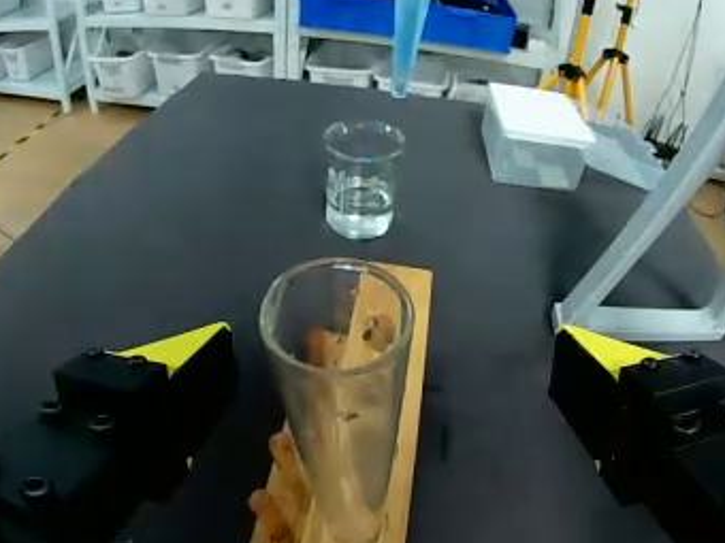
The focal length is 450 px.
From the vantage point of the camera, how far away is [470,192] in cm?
44.1

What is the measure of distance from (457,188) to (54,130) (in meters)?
2.381

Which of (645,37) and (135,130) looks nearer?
(135,130)

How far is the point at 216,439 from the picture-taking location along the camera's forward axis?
24.7cm

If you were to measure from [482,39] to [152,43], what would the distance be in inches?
68.73

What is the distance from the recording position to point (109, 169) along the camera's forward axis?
43.4cm

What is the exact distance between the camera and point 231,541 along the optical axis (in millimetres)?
203

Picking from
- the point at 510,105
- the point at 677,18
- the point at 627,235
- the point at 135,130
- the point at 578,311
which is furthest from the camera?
the point at 677,18

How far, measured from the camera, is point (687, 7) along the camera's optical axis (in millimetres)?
1572

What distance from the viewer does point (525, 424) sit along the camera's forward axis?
0.261 m

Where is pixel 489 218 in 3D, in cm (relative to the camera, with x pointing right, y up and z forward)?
(11.9, 4.8, 41.1)

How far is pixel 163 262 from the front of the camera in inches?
13.65

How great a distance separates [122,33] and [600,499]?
110.49 inches

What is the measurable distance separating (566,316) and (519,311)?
0.123ft

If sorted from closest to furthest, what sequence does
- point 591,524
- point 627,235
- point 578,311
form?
point 591,524, point 627,235, point 578,311

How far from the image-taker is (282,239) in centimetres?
37.7

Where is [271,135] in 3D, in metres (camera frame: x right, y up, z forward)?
(-0.109, 0.157, 0.506)

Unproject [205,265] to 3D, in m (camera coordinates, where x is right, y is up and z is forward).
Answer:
(-0.126, 0.001, 0.349)

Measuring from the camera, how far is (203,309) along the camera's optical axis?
1.039 feet

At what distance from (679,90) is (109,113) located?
3189 mm

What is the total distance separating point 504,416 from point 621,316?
12.8 cm

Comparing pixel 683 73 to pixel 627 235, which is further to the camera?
pixel 683 73

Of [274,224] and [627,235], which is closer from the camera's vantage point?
[627,235]
